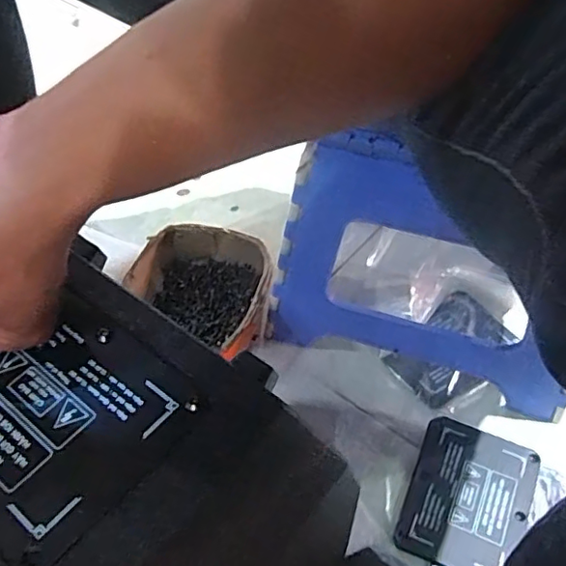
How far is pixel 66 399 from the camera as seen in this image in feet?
0.868

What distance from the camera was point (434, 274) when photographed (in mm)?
708

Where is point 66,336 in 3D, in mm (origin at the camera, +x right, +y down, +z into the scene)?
(-109, 27, 289)

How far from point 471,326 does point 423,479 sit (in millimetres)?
197

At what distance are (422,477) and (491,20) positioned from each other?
0.439 metres

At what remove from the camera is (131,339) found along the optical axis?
0.948 ft

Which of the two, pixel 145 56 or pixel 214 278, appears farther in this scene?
pixel 214 278

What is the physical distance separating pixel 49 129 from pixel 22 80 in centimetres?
33.8

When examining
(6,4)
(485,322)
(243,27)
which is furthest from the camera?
(485,322)

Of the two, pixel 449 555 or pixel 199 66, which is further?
pixel 449 555

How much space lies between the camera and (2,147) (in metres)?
0.230

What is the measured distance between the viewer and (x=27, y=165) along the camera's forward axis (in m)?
0.224

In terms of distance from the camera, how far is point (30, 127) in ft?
0.761

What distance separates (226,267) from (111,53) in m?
0.478

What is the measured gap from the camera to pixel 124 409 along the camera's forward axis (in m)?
0.261

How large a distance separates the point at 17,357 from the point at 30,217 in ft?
0.292

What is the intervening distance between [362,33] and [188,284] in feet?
1.681

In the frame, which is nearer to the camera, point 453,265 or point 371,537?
point 371,537

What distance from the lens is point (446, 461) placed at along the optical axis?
561 millimetres

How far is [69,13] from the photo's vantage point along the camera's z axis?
3.699 ft

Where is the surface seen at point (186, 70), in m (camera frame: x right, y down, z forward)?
(-0.036, -0.078, 0.222)

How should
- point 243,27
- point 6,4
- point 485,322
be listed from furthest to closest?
point 485,322
point 6,4
point 243,27

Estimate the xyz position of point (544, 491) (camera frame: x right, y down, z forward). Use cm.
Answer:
(24.2, 19.4, 54.2)
